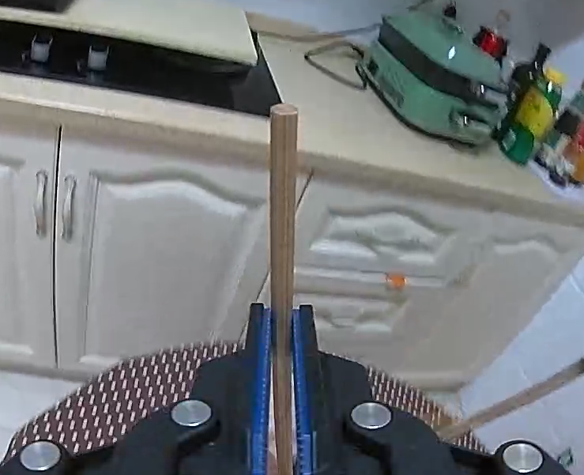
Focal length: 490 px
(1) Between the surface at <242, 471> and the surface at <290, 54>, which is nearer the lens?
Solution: surface at <242, 471>
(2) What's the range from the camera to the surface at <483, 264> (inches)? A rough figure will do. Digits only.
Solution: 41
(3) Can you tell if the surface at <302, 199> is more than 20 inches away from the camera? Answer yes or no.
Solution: yes
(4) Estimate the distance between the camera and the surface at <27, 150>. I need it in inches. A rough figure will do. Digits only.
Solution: 26
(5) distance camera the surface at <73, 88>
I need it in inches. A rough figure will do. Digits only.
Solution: 26
